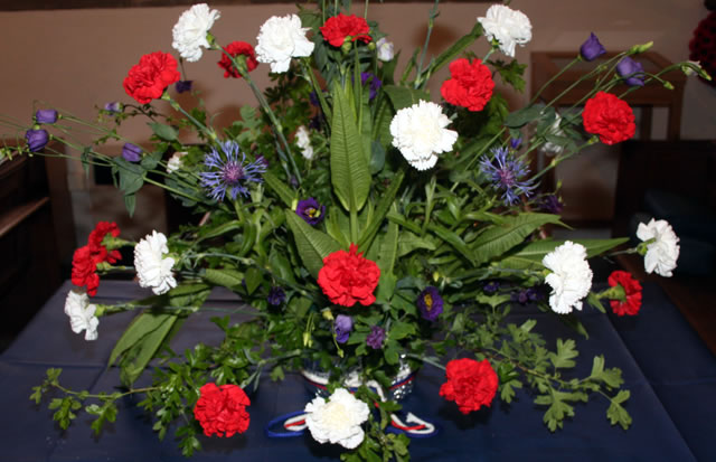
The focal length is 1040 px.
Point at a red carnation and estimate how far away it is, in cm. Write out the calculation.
Pixel: (349, 277)
Endpoints: (323, 266), (374, 289)
Apparent span = sqrt((374 - 323)^2 + (289 - 266)^2) = 56 px
Actual span: about 5.4 cm
Depth = focal length * actual span / apparent span = 1040 * 5.4 / 56 = 100.3 cm
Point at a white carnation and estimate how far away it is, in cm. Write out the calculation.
Pixel: (567, 276)
Endpoints: (565, 313), (568, 241)
Apparent span = sqrt((568 - 565)^2 + (313 - 241)^2) = 72 px
Actual span: about 7.5 cm
Depth = focal length * actual span / apparent span = 1040 * 7.5 / 72 = 108.3 cm
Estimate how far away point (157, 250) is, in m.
1.088
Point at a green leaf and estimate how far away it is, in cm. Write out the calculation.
Pixel: (348, 153)
Endpoints: (337, 82), (354, 210)
Apparent span = sqrt((354 - 337)^2 + (210 - 82)^2) = 129 px
Actual span: about 14.1 cm
Depth = focal length * actual span / apparent span = 1040 * 14.1 / 129 = 113.7 cm
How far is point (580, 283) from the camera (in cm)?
107.3
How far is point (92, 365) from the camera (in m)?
1.407
